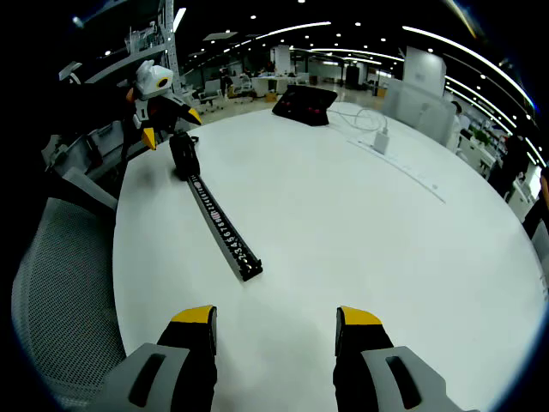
Tell me if the spot at column 226, row 93 is farther away than the case seen at column 184, row 158.
1. No
2. Yes
Answer:
2
Tell me if the spot at column 323, row 81 is farther away than the spot at column 376, row 173.
1. No
2. Yes
Answer:
2
Tell me if the spot at column 322, row 280 is farther away than the spot at column 218, row 226.
1. Yes
2. No
Answer:
2
What depth does the camera see the spot at column 371, row 276 at?
1. 0.182 meters
2. 0.107 meters
Answer:
1
How far away from the viewer does the spot at column 424, row 248 sit?
1. 0.200 meters
2. 0.114 meters
Answer:
1
Between the spot at column 323, row 81 and the case seen at column 184, row 158, how far is it?
1. 2.358 meters
2. 6.081 meters
3. 3.787 meters
4. 9.764 meters
Answer:
2
